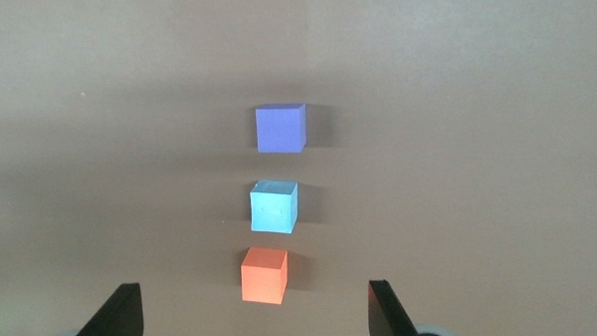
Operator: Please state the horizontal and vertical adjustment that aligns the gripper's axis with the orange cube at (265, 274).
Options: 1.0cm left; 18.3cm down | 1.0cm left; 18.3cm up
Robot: 1.0cm left; 18.3cm down
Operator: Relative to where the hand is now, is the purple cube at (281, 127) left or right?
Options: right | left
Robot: right
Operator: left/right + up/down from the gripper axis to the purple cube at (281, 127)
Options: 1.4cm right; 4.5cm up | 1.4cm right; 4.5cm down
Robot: 1.4cm right; 4.5cm up
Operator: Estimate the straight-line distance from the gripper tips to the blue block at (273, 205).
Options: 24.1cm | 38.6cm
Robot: 38.6cm
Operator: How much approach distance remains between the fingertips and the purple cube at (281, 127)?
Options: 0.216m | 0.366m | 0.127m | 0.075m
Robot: 0.366m
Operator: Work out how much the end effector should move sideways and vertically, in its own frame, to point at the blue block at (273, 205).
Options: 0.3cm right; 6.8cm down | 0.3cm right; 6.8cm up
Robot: 0.3cm right; 6.8cm down
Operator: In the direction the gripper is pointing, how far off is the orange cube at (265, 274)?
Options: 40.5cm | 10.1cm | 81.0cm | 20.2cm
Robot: 40.5cm
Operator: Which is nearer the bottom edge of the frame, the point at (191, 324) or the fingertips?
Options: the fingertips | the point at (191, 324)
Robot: the point at (191, 324)
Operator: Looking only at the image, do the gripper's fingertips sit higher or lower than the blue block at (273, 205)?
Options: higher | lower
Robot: lower
